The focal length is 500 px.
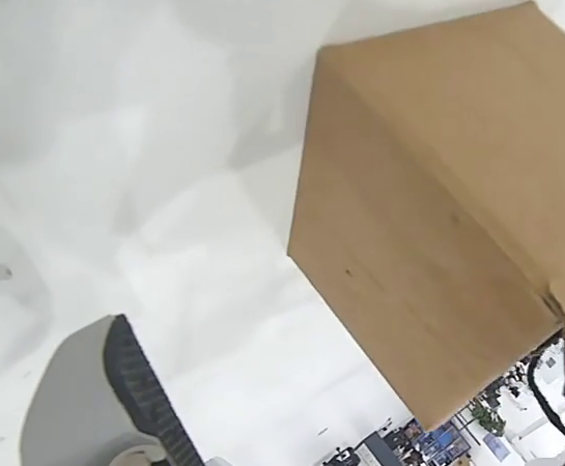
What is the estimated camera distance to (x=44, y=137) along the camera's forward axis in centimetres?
10.1

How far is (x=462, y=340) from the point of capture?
0.365 ft

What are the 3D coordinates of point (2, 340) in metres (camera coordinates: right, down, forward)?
(-0.066, 0.026, 0.132)

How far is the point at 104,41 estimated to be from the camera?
95 mm

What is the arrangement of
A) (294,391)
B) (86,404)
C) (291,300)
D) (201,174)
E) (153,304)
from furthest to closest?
(294,391), (291,300), (153,304), (201,174), (86,404)

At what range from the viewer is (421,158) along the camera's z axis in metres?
0.102

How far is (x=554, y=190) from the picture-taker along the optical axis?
0.323ft

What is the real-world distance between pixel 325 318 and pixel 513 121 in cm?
15.9

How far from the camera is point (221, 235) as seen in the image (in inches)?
5.97

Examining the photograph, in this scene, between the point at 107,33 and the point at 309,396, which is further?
the point at 309,396

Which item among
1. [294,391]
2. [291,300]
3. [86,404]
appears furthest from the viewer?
[294,391]

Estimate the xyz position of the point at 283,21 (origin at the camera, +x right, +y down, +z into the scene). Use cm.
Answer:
(0.1, -4.1, 11.0)

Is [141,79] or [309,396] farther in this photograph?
[309,396]

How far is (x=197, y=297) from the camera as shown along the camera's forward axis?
169 mm

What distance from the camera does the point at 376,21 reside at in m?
0.123

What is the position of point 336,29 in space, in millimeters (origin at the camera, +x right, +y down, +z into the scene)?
(12, -44, 119)

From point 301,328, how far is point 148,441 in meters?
0.158

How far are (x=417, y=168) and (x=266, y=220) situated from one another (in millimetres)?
64

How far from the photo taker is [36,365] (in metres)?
0.147

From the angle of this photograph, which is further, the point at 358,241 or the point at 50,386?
the point at 358,241

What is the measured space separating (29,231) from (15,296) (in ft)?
0.066
